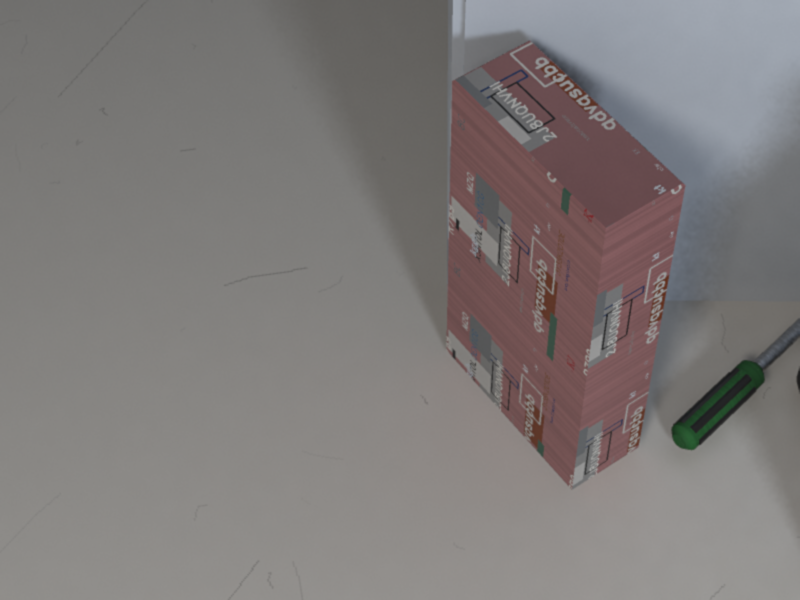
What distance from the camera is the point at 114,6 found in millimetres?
954

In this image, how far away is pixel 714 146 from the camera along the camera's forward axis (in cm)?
74.9

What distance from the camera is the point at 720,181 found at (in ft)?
2.513

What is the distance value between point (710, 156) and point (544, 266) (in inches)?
4.34

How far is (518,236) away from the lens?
69.4cm

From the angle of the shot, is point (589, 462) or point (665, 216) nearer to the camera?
point (665, 216)

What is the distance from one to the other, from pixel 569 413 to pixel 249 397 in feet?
0.497

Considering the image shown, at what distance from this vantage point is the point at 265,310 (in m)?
0.830

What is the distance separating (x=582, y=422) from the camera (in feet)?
2.394

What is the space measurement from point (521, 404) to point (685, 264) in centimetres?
10.5

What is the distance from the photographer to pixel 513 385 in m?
0.769

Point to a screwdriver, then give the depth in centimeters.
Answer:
(729, 394), 78.3 centimeters

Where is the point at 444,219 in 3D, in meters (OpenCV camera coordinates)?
(0.021, -0.038, 0.863)

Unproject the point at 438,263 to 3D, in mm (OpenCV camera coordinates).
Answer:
(18, -17, 846)

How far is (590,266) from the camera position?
0.655m

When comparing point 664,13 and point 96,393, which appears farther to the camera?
point 96,393

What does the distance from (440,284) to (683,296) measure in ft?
0.368

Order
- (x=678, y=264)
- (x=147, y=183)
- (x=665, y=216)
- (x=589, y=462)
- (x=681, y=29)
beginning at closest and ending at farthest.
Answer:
(x=665, y=216), (x=681, y=29), (x=589, y=462), (x=678, y=264), (x=147, y=183)
